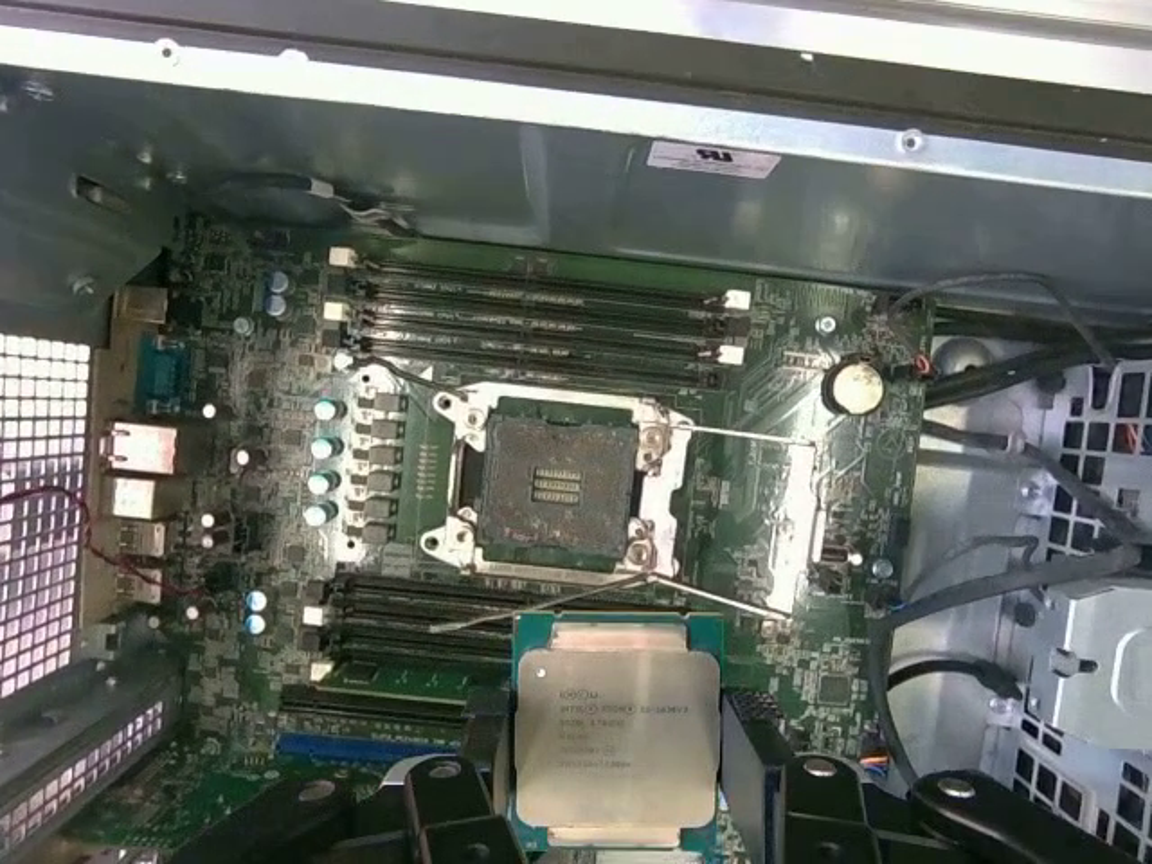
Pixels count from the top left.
distance from the cpu @ column 612, row 729 to the open socket @ column 555, row 476, in m?
=> 0.146
Let me know whether the open socket exceeds 0.04 m in width. Yes or no?
=> yes
